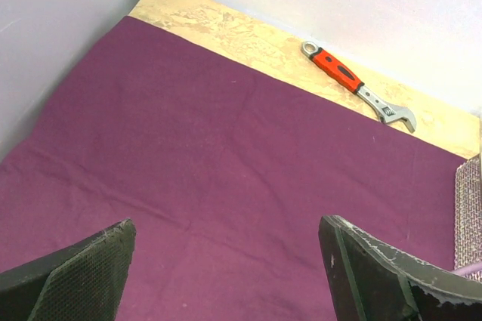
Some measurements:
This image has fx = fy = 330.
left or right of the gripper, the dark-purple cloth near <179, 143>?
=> left
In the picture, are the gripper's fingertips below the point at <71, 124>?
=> yes
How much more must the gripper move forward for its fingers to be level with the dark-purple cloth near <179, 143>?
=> 10.3 inches
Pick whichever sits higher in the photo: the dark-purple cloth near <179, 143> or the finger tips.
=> the dark-purple cloth near <179, 143>
